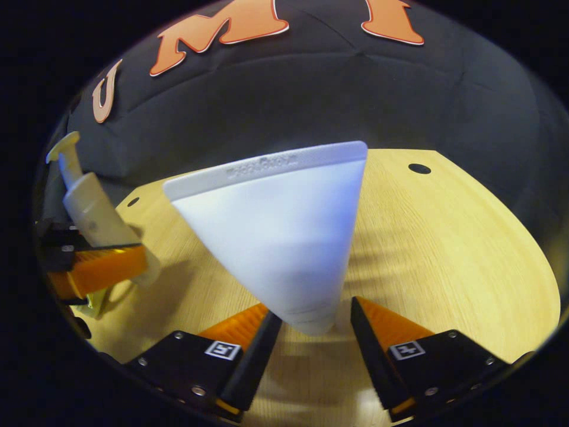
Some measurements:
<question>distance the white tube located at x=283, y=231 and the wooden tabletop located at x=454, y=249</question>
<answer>around 236 mm</answer>
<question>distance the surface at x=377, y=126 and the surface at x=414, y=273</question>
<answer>around 385 mm</answer>
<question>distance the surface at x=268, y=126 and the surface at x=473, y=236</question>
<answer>around 476 mm</answer>
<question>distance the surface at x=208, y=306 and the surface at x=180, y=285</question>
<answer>around 62 mm</answer>
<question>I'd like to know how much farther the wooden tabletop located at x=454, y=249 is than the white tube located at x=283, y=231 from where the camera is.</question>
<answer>around 101 mm</answer>
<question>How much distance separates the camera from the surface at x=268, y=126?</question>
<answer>around 410 mm</answer>
